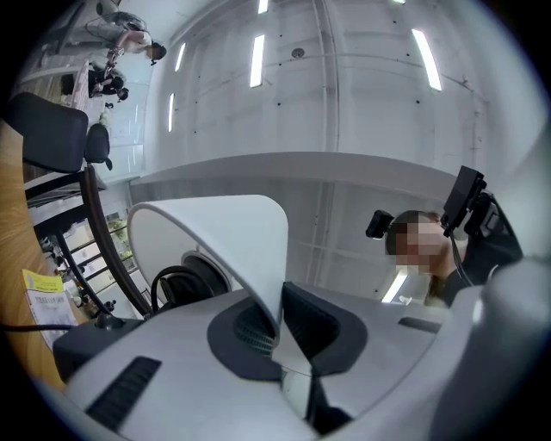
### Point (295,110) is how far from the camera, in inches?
It's roughly 80.3 inches from the lens.

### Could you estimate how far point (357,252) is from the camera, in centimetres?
I'd estimate 218.8 centimetres.

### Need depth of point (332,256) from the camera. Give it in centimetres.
Close to 243.4 centimetres.

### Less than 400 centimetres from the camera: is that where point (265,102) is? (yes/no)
yes

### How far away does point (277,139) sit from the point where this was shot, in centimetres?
Around 238.2 centimetres.

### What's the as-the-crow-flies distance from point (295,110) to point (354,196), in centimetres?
That's roughly 194.6 centimetres.

